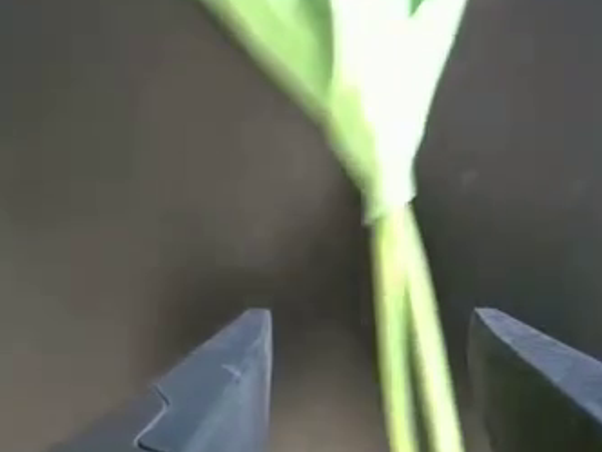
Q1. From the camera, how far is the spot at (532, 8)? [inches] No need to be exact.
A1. The depth is 5 inches.

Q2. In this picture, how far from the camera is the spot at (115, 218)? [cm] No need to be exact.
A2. 14 centimetres.

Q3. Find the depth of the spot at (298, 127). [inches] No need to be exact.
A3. The camera is 5 inches from the spot at (298, 127).

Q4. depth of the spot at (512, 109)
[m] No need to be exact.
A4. The depth is 0.13 metres.

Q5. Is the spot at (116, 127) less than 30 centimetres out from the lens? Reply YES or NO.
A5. YES

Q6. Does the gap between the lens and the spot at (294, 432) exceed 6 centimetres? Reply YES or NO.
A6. YES

